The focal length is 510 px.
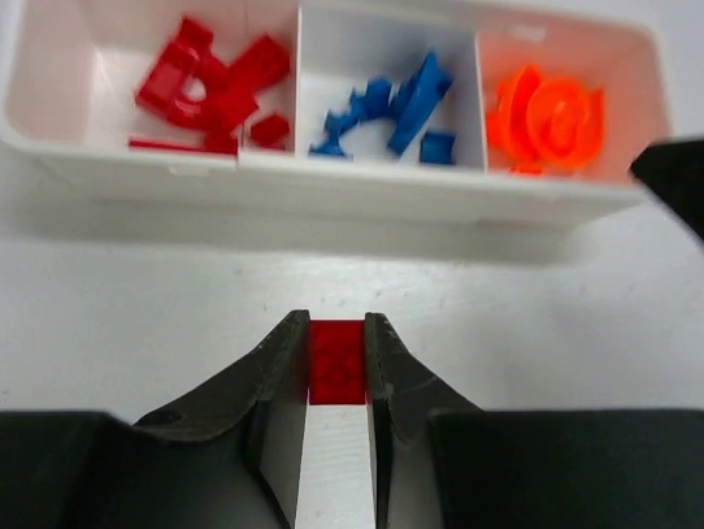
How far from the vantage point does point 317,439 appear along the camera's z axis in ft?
0.741

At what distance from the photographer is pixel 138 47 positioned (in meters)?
0.250

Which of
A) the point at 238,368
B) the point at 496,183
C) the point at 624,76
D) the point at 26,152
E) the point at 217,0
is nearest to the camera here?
the point at 238,368

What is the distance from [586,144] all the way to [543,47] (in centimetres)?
5.7

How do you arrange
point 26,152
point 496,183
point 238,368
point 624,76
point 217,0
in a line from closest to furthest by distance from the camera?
point 238,368, point 26,152, point 496,183, point 217,0, point 624,76

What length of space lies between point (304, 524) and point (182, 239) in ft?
0.449

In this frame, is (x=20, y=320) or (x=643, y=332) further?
(x=643, y=332)

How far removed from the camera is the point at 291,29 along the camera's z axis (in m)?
0.242

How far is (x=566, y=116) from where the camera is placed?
0.270 metres

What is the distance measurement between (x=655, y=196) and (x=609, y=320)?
0.132m

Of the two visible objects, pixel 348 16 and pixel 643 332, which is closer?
pixel 348 16

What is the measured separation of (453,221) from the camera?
0.262 metres

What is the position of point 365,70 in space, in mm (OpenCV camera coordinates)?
(7, -102, 269)

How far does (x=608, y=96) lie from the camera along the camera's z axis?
27.0 centimetres

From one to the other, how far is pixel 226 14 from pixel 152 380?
0.551ft

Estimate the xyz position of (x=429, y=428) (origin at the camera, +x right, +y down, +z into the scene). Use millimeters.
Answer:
(6, 12, 37)

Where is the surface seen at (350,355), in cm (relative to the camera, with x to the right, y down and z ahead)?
(0.0, 2.4, 13.4)

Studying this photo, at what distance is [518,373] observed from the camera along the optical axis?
254 mm

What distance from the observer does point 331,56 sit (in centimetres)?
26.1

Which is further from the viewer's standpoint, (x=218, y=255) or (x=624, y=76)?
(x=624, y=76)

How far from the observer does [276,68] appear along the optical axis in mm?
243

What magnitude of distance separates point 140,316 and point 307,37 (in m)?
0.153

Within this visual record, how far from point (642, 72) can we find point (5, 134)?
0.915ft
